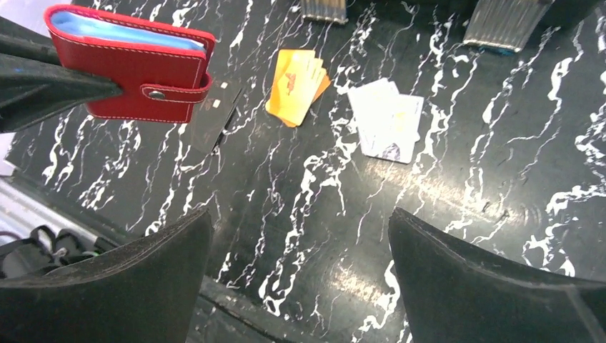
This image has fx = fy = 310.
How far is the red card holder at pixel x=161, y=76 from me, looking through this camera? Roughly is fine. Write numbers in words. -> nineteen centimetres
How far forward until the jaws are level with the black VIP credit card? Roughly is fine. Write numbers in words. -> twenty-nine centimetres
How much do the fingers need to go left or right to get in line with the black VIP credit card? Roughly is fine. Write numbers in words. -> left thirteen centimetres
How far left/right must the TCP travel to sit in line with the red card holder? Roughly is fine. Write numbers in words. -> left eight centimetres
